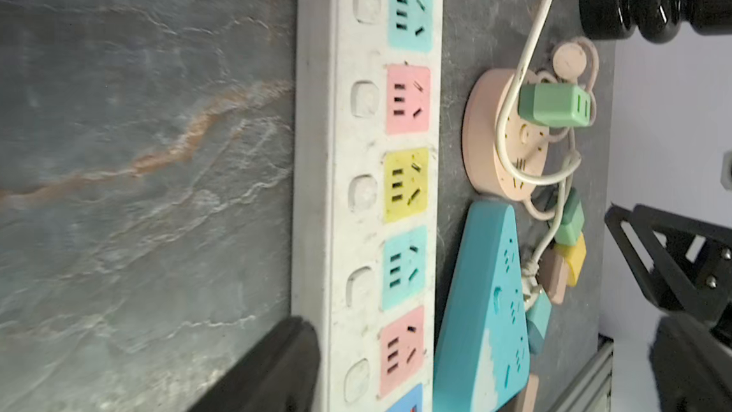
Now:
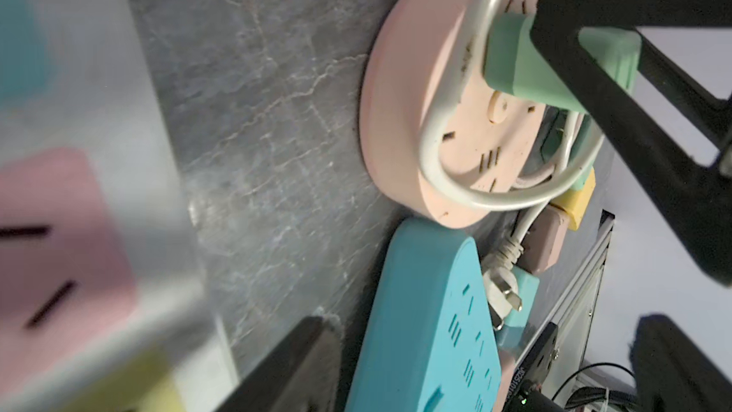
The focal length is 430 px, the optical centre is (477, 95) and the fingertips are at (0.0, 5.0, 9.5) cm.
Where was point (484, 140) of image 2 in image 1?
[519, 151]
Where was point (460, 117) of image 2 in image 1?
[509, 128]
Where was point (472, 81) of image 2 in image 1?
[513, 113]
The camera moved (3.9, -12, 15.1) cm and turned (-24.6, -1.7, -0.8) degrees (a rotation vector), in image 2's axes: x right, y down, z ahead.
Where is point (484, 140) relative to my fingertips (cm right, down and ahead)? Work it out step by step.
Same point in image 1: (519, 151)
Lens distortion: small
Without the rotation = (519, 151) rotated by (24.6, 1.7, 0.8) degrees = (534, -37)
Disparity in y = -37 - 140 = -177 px
Pixels from centre = -37 - 95 = -132 px
Depth = (focal length * move down - pixels from centre * move ahead) / disparity = (430 * (-12) - (-132) * 15.1) / (-177) = (-5160 - (-1993.2)) / (-177) = -3166.8 / (-177) = 17.9 cm
Right of the camera = (x - centre x) * depth / focal length = (484 - 477) * 17.9 / 430 = 0.3 cm
Down from the camera = (y - centre y) * depth / focal length = (140 - 95) * 17.9 / 430 = 1.9 cm
Offset = (right, down, depth) - fingertips = (0.3, 1.9, 17.9) - (0.0, 5.0, 9.5) = (0.3, -3.1, 8.4) cm
Would the fingertips close on that exact spot? no
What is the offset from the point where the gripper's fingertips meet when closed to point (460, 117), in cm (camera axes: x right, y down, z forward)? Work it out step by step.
Same point in image 1: (509, 128)
Lens distortion: small
Without the rotation = (509, 128) rotated by (24.6, 1.7, 0.8) degrees = (525, -63)
Disparity in y = -63 - 117 = -180 px
Pixels from centre = -63 - 95 = -158 px
Depth = (focal length * move down - pixels from centre * move ahead) / disparity = (430 * (-12) - (-158) * 15.1) / (-180) = (-5160 - (-2385.8)) / (-180) = -2774.2 / (-180) = 15.4 cm
Right of the camera = (x - centre x) * depth / focal length = (460 - 477) * 15.4 / 430 = -0.6 cm
Down from the camera = (y - centre y) * depth / focal length = (117 - 95) * 15.4 / 430 = 0.8 cm
Offset = (right, down, depth) - fingertips = (-0.6, 0.8, 15.4) - (0.0, 5.0, 9.5) = (-0.6, -4.2, 5.9) cm
Would the fingertips close on that exact spot? no
